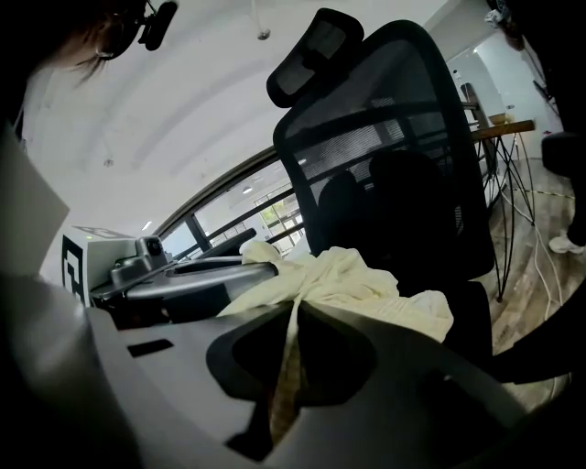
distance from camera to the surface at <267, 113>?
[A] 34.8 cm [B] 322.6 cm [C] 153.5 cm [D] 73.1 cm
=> B
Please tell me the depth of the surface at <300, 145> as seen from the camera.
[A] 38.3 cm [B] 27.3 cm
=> A
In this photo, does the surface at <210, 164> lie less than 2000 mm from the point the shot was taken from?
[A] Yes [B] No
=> B
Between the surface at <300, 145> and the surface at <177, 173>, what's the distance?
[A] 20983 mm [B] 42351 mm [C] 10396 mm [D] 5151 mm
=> D
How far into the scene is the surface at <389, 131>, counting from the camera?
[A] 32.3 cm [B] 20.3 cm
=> B
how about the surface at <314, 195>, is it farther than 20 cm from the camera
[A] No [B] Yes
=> B
